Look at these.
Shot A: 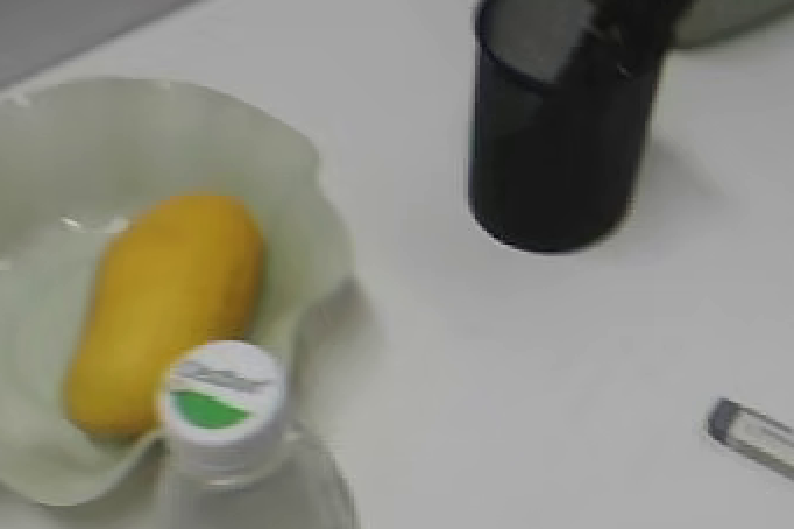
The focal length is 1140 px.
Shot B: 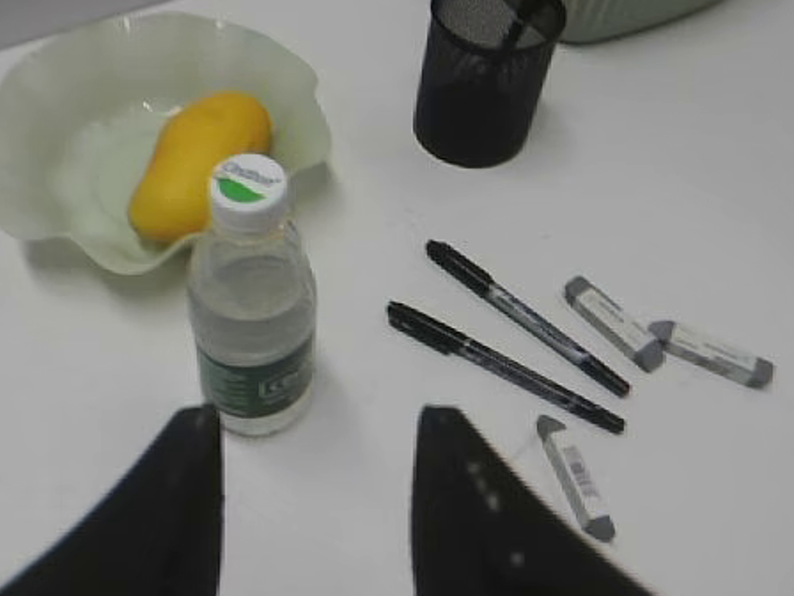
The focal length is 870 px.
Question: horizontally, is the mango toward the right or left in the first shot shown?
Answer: Left

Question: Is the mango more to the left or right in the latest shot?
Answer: Left

